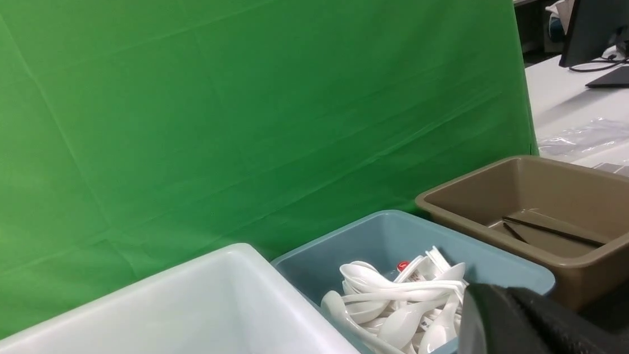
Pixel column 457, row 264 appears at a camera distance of 24 inches.
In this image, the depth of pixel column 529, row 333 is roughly 3 inches.
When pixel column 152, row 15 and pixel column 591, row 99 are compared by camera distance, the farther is pixel column 591, row 99.
